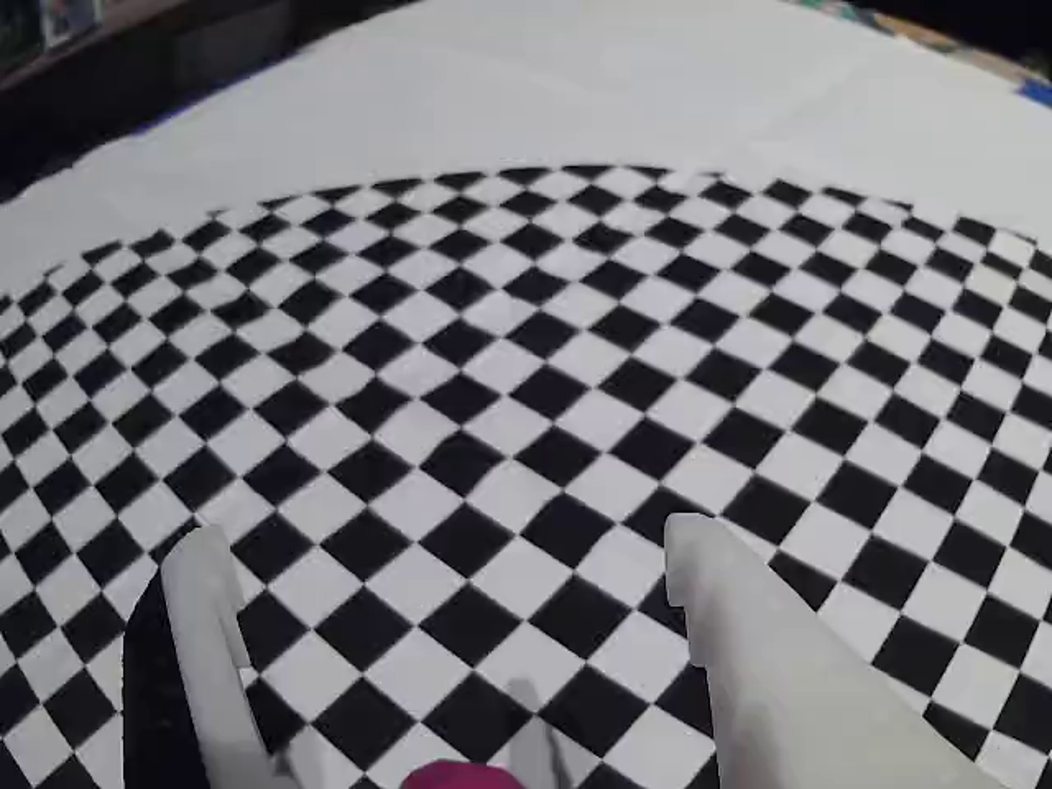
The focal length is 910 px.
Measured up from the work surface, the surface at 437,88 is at 0.0 centimeters.
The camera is 19.9 centimeters above the work surface.
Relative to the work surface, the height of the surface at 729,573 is 11.5 centimeters.
